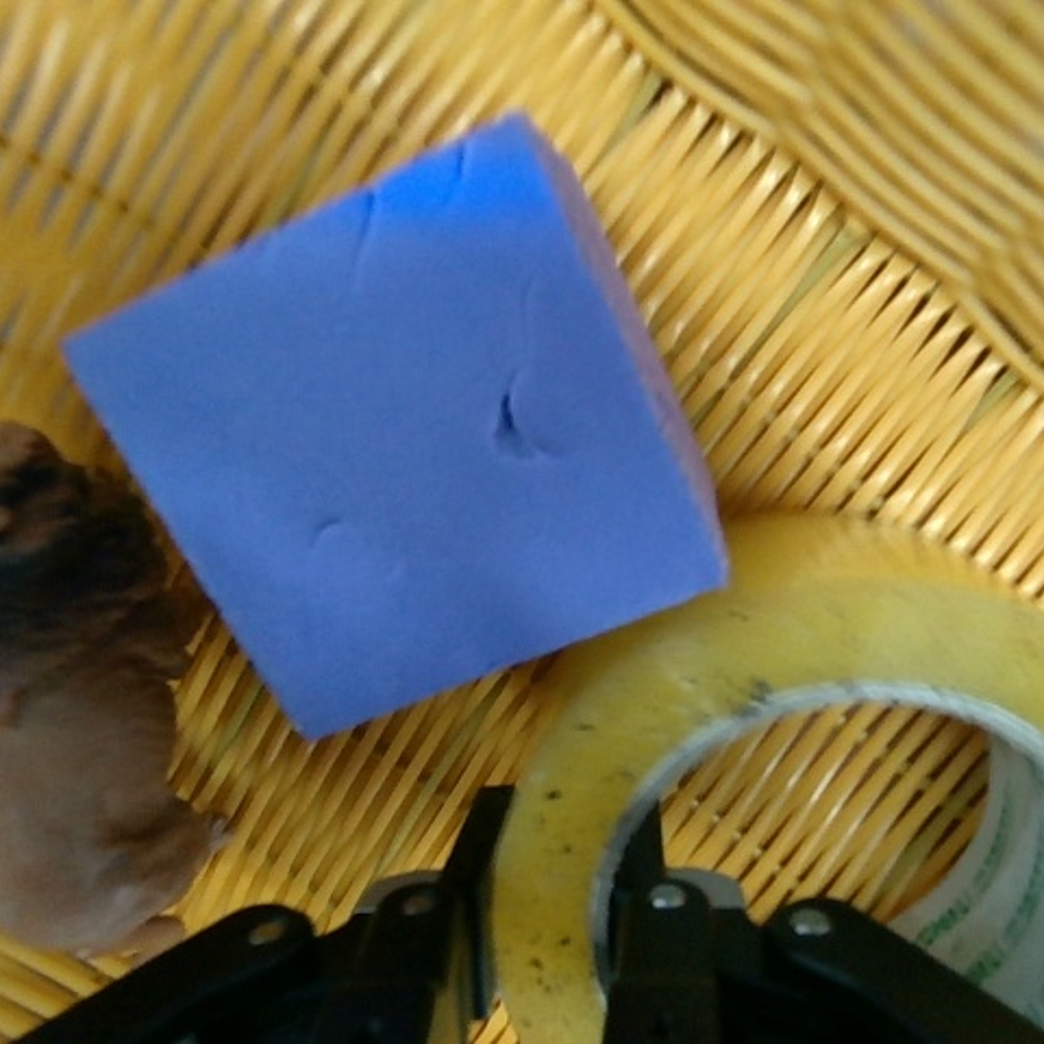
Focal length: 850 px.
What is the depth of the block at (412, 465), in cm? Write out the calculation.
Real size ≈ 5.5 cm
Endpoints: (300, 221), (505, 665)
Size in the image = √((505 − 300)² + (665 − 221)²) = 489 px
Distance = focal length × real size ÷ size in the image = 850 × 5.5 ÷ 489 = 9.6 cm
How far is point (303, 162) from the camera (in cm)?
14.6
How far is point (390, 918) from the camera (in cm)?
11.4
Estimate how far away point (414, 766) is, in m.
0.170
